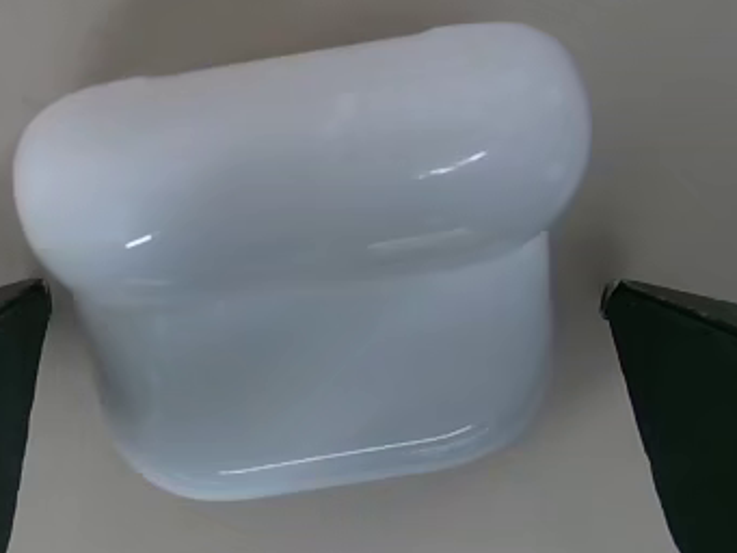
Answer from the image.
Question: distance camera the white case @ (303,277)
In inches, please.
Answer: ~3.1in

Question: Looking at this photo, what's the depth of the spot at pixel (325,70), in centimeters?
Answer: ~7.5cm

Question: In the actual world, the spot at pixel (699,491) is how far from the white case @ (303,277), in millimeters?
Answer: ~43mm

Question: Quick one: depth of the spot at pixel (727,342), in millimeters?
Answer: ~83mm

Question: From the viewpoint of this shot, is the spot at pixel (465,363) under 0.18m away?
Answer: Yes

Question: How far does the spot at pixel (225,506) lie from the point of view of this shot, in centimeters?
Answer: ~9.5cm

